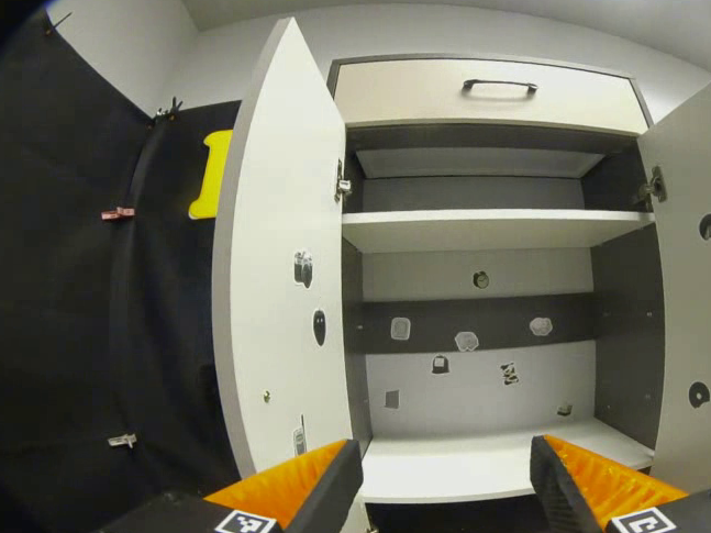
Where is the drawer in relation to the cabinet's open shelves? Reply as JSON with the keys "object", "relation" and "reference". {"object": "drawer", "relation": "above", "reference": "open shelves"}
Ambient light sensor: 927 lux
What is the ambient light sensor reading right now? 927 lux
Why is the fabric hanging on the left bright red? It isn't red; it's black.
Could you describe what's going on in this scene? A light and dark cabinet stands with its doors swung open, showing shelves with no loose items on them and small stickers on the back panel and doors. Black fabric held with small clips hangs to the left, with a yellow object against it. Two orange and black gripper fingers reach in from the bottom of the view.
Please give distance of the drawer near (488, 95) from the spot at (432, 342). Use mm. The drawer near (488, 95) and the spot at (432, 342) are 556 millimeters apart.
